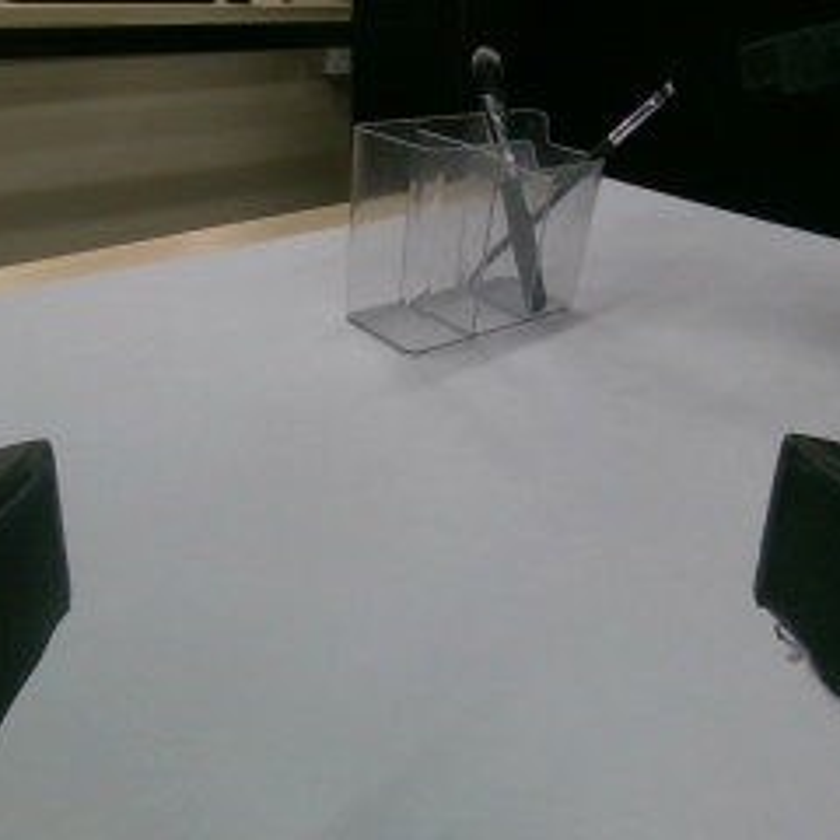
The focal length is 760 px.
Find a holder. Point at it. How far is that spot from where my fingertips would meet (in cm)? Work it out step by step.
Where the fingertips would meet: at (402, 471), depth ≈ 11.4 cm
Holder: at (474, 211), depth ≈ 35.5 cm
Forward = object depth - fingertip depth = 35.5 - 11.4 = 24.1 cm
Right of the fingertips ≈ 5.4 cm
Down from the fingertips ≈ -10.5 cm
Distance = √(forward² + right² + down²) = √(24.1² + 5.4² + (-10.5)²) = 26.8 cm
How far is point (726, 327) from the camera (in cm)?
42.7
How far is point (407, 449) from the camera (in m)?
0.308
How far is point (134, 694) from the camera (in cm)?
20.1
